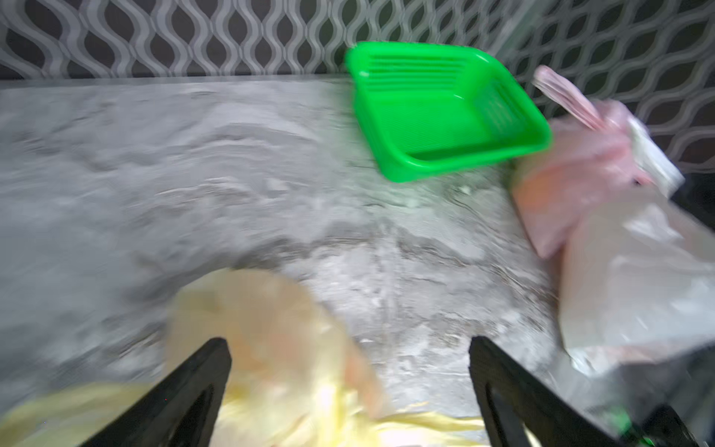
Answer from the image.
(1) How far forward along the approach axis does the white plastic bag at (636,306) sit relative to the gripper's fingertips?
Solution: About 0.167 meters
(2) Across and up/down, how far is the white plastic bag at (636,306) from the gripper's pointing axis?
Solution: Right by 0.359 meters, down by 0.154 meters
